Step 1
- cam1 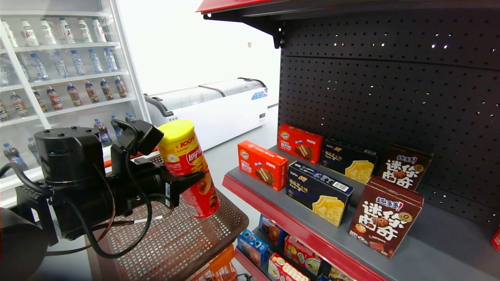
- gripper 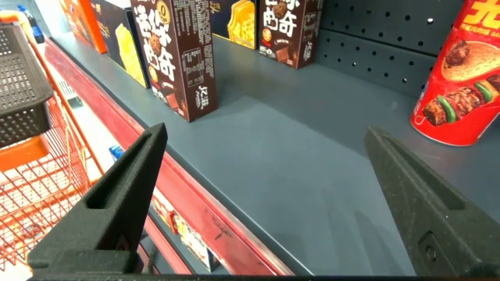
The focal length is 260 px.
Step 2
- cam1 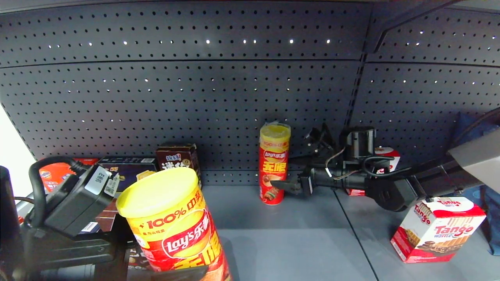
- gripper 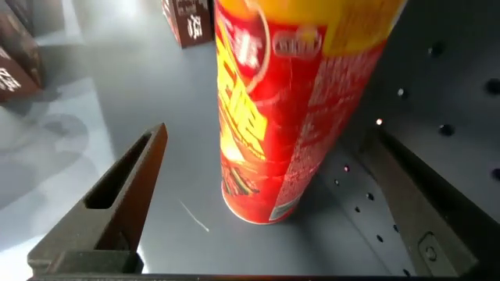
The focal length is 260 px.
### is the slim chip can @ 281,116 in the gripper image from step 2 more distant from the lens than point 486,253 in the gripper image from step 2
yes

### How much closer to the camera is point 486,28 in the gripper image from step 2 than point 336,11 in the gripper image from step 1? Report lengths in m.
0.281

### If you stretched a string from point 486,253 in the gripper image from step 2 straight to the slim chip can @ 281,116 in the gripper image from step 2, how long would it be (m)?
0.069

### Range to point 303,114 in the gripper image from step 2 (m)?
0.096

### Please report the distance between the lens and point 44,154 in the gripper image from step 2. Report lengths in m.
0.252

